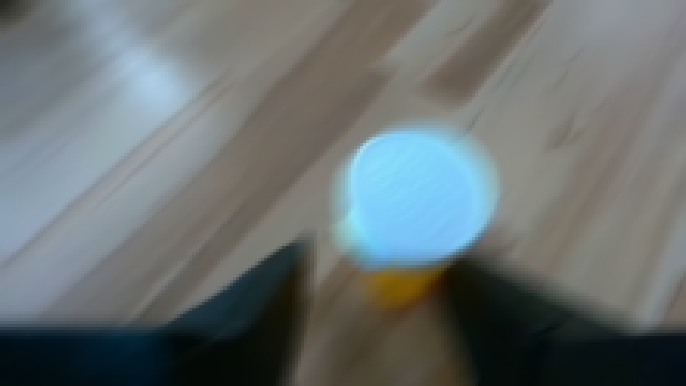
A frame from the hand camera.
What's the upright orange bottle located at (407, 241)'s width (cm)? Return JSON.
{"value_cm": 2.8}
